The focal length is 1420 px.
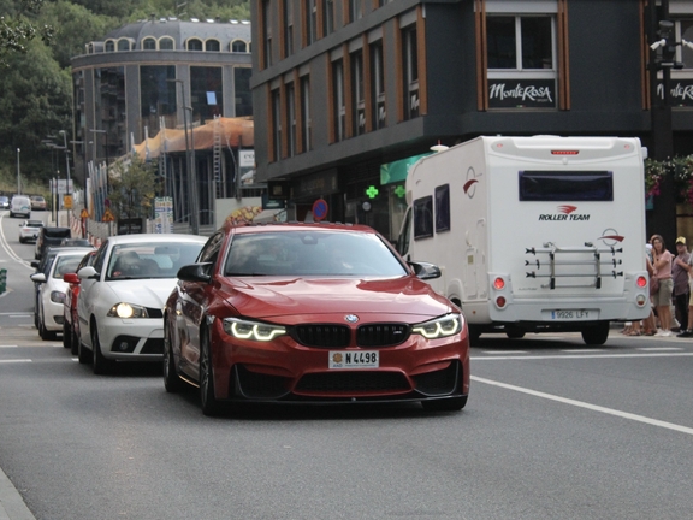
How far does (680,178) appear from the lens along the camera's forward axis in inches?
1209

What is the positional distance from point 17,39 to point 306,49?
73.3 feet

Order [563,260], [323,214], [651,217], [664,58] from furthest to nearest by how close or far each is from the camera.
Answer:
[323,214] > [651,217] > [664,58] > [563,260]

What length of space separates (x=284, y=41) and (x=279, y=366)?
40.6 metres

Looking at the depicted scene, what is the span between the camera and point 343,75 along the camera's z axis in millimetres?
44157

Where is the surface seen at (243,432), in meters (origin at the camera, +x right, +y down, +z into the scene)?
(-0.72, 1.21, 9.99)

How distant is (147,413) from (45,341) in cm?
1370

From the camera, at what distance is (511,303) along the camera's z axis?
2008 cm

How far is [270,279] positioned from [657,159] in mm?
18363

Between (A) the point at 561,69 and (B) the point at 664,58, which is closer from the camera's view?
(B) the point at 664,58

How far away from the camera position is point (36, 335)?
2756cm

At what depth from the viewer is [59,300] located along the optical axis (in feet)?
80.7

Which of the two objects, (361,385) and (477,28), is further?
(477,28)

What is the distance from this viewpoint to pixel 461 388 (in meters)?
10.8

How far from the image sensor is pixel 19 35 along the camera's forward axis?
25.4 meters

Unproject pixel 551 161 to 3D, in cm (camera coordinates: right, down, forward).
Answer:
(289, -138, 2002)

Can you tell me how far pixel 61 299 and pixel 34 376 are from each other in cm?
904

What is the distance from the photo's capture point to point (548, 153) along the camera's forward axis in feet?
65.7

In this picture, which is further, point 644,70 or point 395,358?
point 644,70

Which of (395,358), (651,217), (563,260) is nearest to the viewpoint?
(395,358)

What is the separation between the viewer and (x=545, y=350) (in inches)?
791

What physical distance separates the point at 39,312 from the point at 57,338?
1122mm

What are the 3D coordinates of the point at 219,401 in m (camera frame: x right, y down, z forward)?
(-0.96, 1.06, 10.72)
